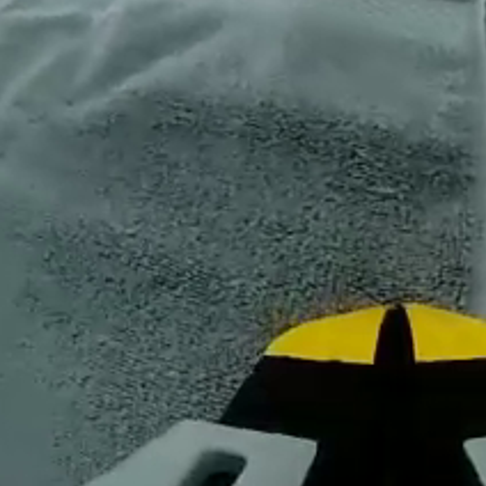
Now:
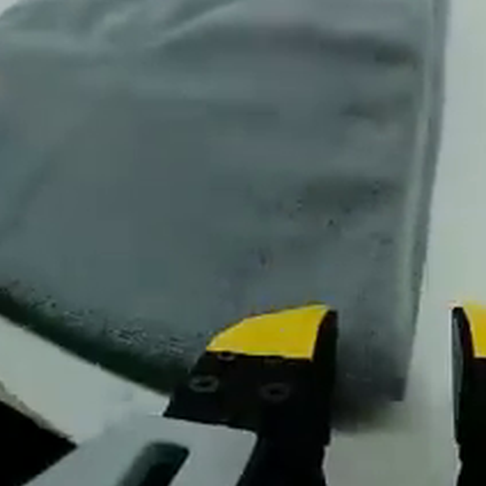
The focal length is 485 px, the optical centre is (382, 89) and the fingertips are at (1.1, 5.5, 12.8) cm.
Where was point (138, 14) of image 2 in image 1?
[74, 53]
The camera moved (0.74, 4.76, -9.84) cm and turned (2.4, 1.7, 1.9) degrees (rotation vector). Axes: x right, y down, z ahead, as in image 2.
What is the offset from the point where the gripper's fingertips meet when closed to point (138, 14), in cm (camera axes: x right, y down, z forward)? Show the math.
Match in image 1: (74, 53)
Lens distortion: too large to triangulate
Depth ~ 28.9 cm
Right of the camera ~ -16.1 cm
Down from the camera ~ -5.0 cm
From the fingertips = (right, down, depth) - fingertips = (-16.1, -5.0, 28.9) - (1.1, 5.5, 12.8) = (-17.2, -10.5, 16.1) cm
Is that point where the fingertips would close? no
